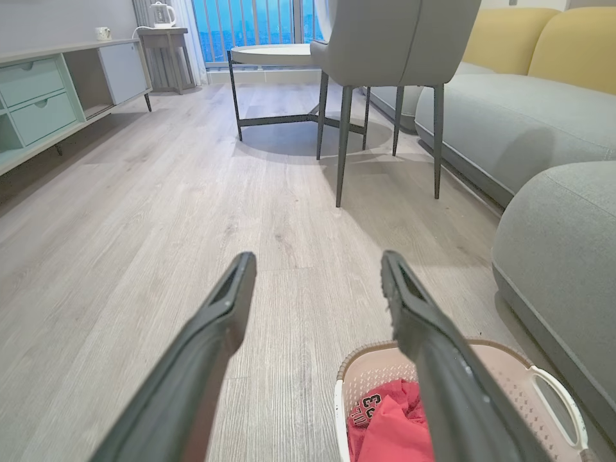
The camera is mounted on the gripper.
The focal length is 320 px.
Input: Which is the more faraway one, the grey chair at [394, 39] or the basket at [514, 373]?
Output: That would be the grey chair.
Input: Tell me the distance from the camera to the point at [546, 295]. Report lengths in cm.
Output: Looks like 52.2 cm.
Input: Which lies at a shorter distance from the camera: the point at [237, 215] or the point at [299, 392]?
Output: The point at [299, 392] is closer.
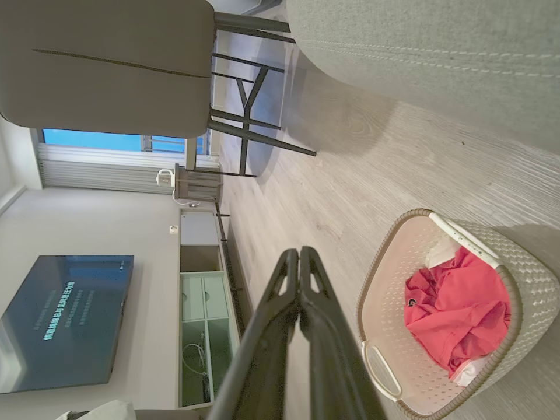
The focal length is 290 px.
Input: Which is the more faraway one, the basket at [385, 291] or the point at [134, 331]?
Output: That would be the point at [134, 331].
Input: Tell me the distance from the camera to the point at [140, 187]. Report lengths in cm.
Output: Looks like 369.7 cm.
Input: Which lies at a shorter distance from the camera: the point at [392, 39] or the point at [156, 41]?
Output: The point at [392, 39] is closer.
